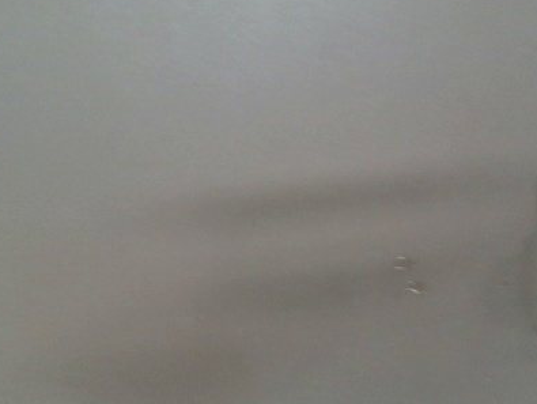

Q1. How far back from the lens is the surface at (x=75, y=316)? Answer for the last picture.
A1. Approximately 0.530 metres.

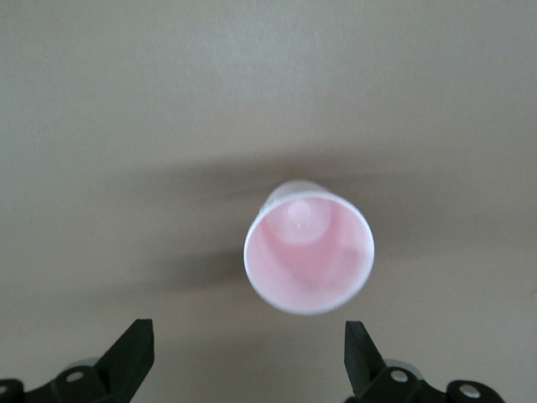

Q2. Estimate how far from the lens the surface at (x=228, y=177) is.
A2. Approximately 0.258 metres.

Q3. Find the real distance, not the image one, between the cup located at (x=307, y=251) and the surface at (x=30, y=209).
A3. Approximately 0.228 metres.

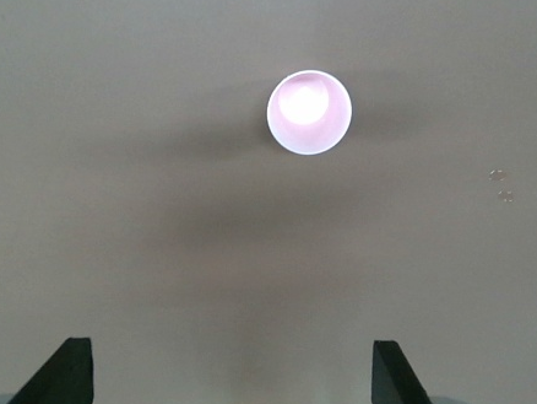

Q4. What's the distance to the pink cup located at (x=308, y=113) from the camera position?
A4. Approximately 0.504 metres.

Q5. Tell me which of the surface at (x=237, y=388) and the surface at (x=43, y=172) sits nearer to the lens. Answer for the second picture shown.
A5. The surface at (x=43, y=172).

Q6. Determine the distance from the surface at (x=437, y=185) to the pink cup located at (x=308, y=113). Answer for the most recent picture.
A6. Approximately 0.170 metres.

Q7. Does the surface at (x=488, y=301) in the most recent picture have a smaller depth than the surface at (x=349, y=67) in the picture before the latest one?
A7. No.

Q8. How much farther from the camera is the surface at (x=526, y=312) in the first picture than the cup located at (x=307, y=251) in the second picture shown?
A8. 0.246 metres.

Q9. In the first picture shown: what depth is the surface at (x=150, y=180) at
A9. Approximately 0.496 metres.

